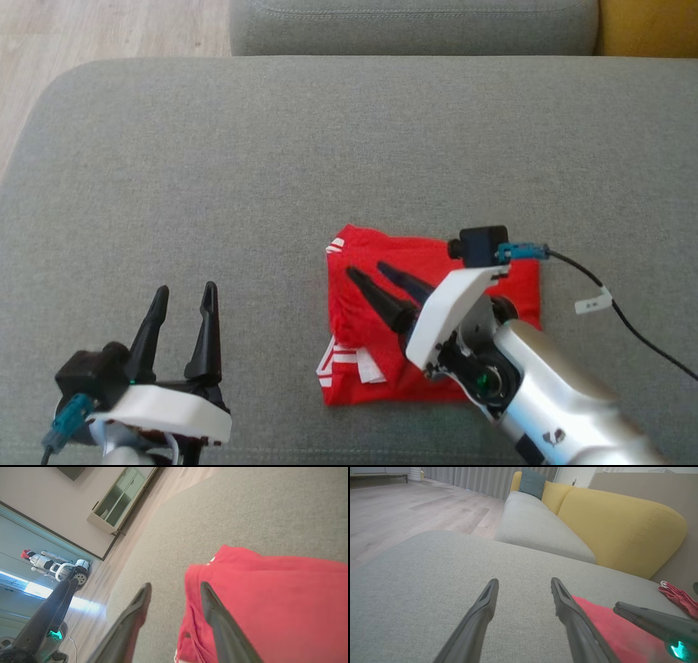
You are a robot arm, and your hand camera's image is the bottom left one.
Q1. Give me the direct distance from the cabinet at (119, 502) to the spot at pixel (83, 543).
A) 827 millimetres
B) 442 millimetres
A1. A

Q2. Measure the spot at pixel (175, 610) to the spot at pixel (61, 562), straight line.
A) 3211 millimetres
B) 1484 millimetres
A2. A

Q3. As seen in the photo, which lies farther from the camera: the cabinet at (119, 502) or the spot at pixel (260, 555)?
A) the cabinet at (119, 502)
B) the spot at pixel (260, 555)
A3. A

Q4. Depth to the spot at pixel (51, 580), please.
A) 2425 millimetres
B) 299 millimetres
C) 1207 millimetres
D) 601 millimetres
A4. A

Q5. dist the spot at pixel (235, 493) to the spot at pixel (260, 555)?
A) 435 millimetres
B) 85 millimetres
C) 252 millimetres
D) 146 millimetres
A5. D

